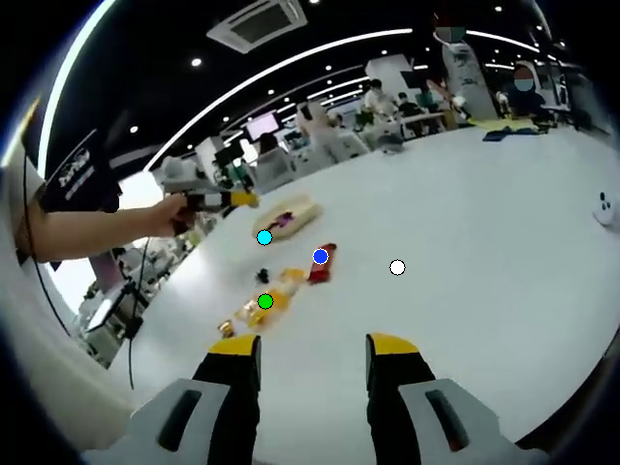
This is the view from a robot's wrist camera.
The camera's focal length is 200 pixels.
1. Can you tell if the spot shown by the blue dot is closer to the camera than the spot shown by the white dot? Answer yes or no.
No
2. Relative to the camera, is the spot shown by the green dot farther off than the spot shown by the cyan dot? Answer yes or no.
No
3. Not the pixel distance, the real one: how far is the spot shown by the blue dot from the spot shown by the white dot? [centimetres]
12.7 centimeters
